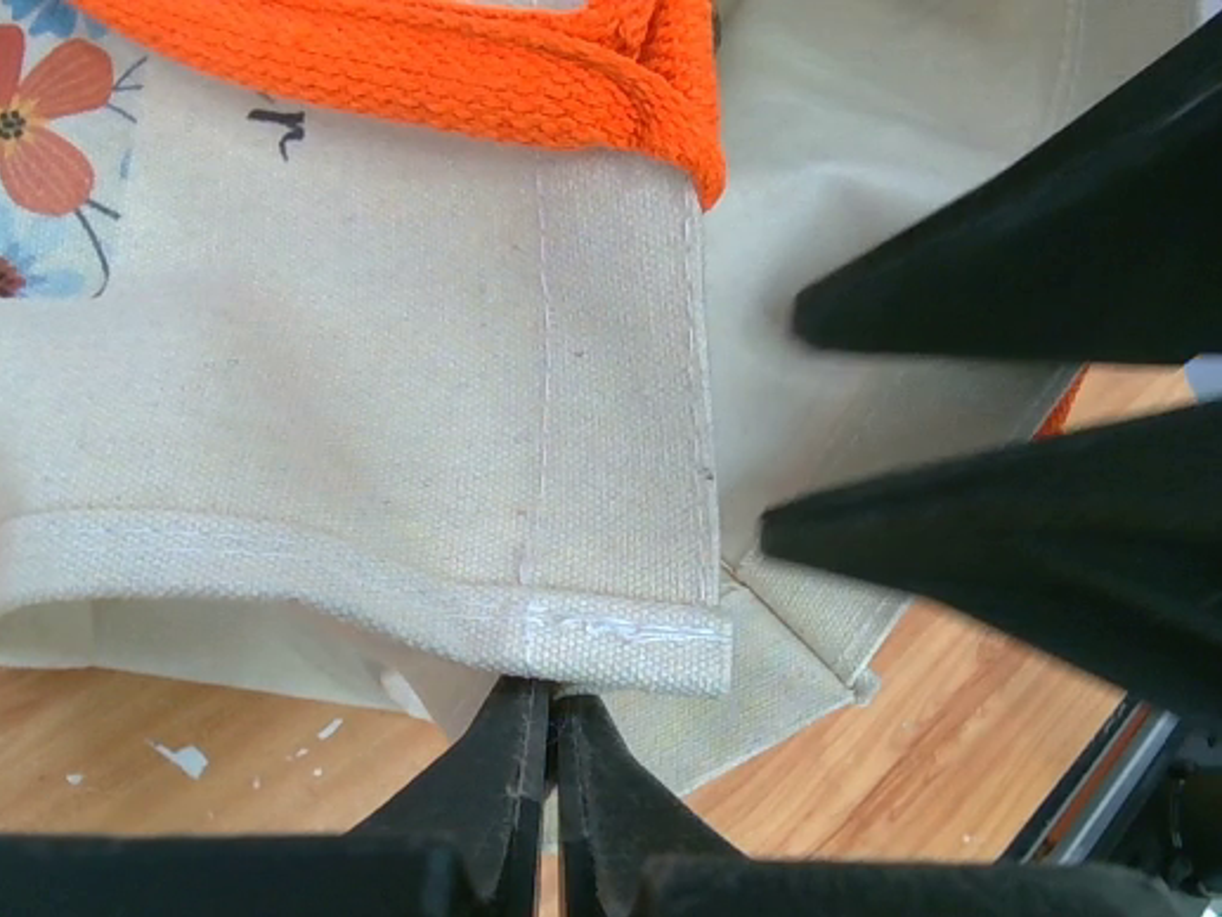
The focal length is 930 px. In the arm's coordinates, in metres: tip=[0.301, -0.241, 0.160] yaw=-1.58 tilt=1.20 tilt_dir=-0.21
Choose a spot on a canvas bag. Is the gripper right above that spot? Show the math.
Canvas bag: pixel (306, 402)
Going straight down, the gripper lands at: (551, 690)
Gap right in the picture: about -0.044 m
Gap up in the picture: about 0.036 m
Picture right, in the arm's axes = (cos(yaw), sin(yaw)) = (cos(-1.58), sin(-1.58)) = (-0.009, -1.000)
Picture up, in the arm's axes = (-sin(yaw), cos(yaw)) = (1.000, -0.009)
Move = gap right * picture right + gap up * picture up = -0.044 * (-0.009, -1.000) + 0.036 * (1.000, -0.009) = (0.036, 0.044) m
New position = tip + move = (0.301, -0.241) + (0.036, 0.044) = (0.337, -0.197) m
Length of the move = sqrt(0.036^2 + 0.044^2) = 0.057 m
Lined up (within 0.02 m)? 0.057 >= 0.02, so no
